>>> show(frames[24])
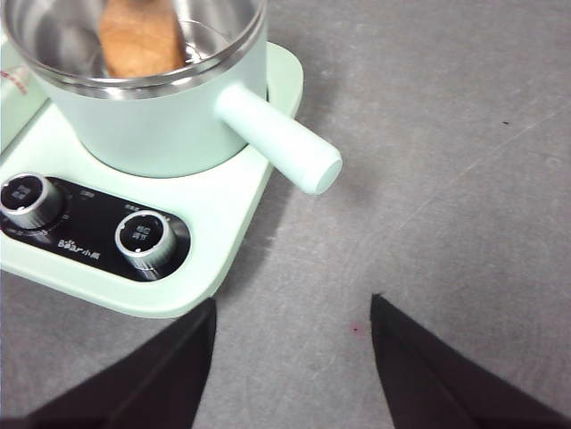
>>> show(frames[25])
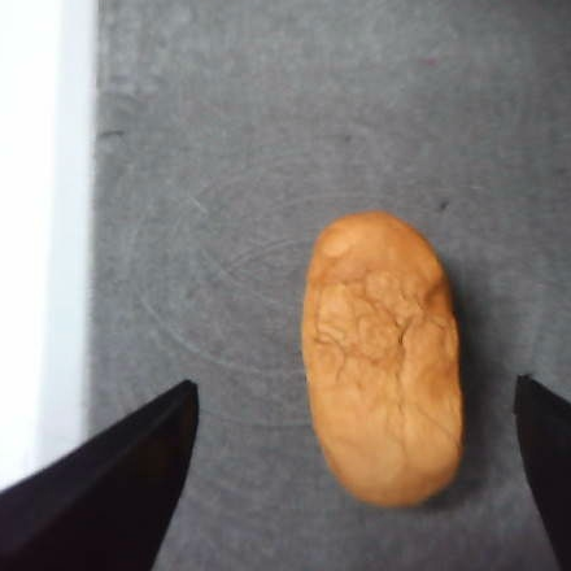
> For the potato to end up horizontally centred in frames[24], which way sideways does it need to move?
Right
